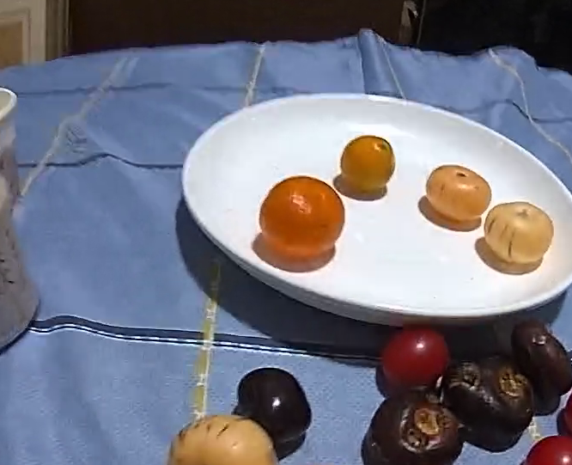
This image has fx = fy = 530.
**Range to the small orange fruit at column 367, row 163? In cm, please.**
33.8 centimetres

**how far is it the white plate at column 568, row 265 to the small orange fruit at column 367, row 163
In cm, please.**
14.1 centimetres

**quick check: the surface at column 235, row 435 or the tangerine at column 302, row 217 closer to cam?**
the surface at column 235, row 435

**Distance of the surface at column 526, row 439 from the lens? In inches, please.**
8.4 inches

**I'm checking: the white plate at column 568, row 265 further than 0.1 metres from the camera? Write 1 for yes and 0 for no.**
1

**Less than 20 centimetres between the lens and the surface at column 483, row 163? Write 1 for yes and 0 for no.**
0

